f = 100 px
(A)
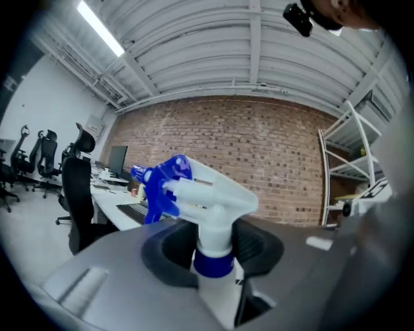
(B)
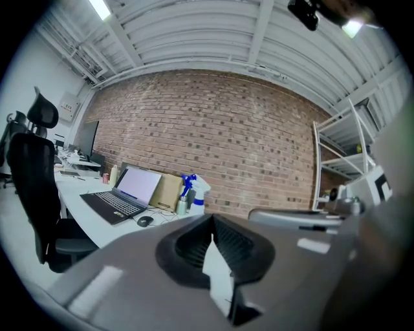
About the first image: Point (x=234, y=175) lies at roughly 0.99 m from the camera.
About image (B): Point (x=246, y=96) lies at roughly 0.95 m from the camera.
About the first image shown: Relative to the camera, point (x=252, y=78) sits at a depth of 1.08 m.
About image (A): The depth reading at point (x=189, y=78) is 1.35 m.
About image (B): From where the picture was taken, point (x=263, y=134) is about 0.89 m away.
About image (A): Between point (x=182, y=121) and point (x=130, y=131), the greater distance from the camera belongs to point (x=130, y=131).
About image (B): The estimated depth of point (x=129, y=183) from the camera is 0.57 m.
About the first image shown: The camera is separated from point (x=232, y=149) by 1.07 m.
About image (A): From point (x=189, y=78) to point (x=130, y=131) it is 1.46 m.
